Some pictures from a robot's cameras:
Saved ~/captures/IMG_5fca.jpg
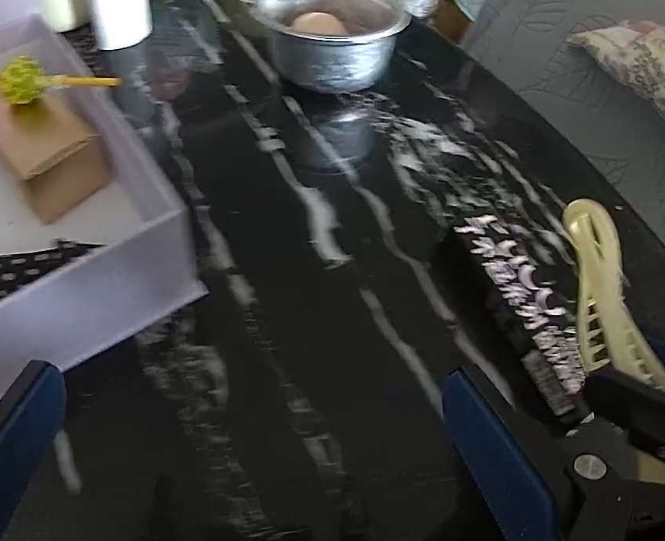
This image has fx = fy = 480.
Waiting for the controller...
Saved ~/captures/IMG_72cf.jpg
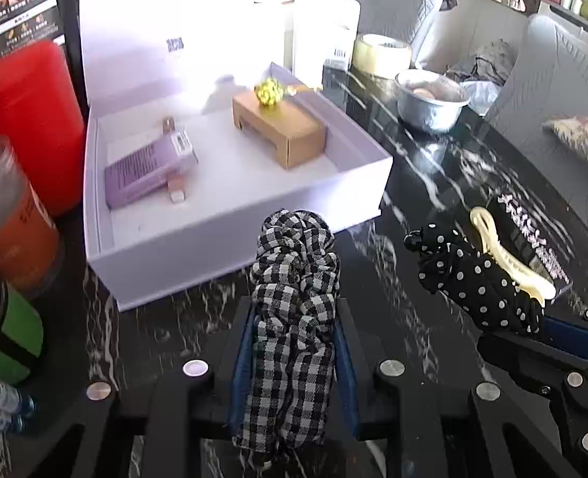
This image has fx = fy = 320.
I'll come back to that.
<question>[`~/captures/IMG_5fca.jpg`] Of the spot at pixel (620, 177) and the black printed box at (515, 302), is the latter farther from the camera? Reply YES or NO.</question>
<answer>NO</answer>
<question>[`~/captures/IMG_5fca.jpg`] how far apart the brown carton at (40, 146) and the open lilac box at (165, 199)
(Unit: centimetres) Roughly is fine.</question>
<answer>9 centimeters</answer>
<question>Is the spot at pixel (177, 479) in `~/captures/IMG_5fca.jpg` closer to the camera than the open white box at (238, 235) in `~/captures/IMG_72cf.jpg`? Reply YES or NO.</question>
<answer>YES</answer>
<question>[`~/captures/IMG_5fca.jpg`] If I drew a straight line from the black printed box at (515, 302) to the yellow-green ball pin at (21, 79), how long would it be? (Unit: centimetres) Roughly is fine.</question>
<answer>27 centimeters</answer>
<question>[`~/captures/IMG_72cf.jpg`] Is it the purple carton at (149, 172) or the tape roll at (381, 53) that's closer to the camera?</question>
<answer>the purple carton</answer>
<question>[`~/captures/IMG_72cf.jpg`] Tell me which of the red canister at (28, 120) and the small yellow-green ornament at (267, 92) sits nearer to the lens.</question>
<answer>the red canister</answer>
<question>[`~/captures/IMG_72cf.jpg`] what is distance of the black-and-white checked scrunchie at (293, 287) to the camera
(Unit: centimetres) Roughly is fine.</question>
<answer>11 centimeters</answer>
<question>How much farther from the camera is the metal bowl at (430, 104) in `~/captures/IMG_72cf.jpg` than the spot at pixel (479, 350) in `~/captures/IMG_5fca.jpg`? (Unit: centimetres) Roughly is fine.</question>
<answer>10 centimeters</answer>
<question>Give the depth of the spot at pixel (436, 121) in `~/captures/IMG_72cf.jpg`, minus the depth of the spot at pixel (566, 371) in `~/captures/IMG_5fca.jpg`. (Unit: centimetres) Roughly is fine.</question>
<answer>14 centimeters</answer>
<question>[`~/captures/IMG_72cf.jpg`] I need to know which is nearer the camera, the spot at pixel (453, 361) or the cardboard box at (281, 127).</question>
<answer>the spot at pixel (453, 361)</answer>
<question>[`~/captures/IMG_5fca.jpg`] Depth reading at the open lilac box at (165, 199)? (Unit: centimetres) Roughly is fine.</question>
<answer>17 centimeters</answer>
